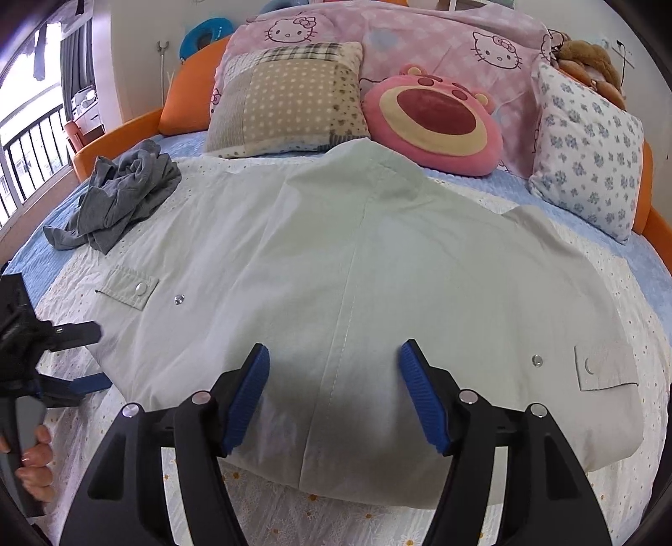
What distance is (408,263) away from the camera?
18.8cm

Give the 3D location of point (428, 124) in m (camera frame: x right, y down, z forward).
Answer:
(0.193, -0.326, 0.444)

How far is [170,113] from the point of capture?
0.728 meters

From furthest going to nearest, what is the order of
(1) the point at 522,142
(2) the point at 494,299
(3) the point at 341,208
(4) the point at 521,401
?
1. (1) the point at 522,142
2. (3) the point at 341,208
3. (2) the point at 494,299
4. (4) the point at 521,401

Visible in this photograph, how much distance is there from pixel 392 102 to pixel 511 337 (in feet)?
1.726

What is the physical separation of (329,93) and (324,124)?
0.079 m

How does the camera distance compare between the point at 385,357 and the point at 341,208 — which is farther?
the point at 341,208

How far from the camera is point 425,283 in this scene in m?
0.176

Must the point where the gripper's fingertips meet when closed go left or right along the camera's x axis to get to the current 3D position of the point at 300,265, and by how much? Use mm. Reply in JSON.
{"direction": "left", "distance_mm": 26}

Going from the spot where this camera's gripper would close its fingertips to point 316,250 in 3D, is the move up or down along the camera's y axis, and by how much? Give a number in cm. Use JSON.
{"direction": "up", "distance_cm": 5.9}

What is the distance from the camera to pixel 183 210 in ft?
0.947

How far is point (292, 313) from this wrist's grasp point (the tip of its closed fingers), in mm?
41

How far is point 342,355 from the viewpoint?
13.7cm

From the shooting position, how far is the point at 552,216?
0.425 m

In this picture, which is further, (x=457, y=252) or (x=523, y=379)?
(x=457, y=252)

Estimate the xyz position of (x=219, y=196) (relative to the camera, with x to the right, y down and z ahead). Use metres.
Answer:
(-0.146, -0.106, 0.293)

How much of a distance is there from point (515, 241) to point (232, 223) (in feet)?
1.001

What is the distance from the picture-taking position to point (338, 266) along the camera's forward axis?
181 millimetres

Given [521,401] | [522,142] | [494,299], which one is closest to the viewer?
[521,401]

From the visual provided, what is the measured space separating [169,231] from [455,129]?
54.4 cm

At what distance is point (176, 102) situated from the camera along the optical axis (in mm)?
708

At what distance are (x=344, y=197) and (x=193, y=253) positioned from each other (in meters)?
0.159

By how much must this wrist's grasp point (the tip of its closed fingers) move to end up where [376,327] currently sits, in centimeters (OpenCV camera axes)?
(2.3, -0.9, 2.0)

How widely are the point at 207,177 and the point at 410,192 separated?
1.371ft

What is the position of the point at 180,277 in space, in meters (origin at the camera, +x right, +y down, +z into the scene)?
(-0.146, -0.003, 0.212)

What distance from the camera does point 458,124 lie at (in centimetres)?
42.6

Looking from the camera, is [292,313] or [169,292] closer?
[292,313]
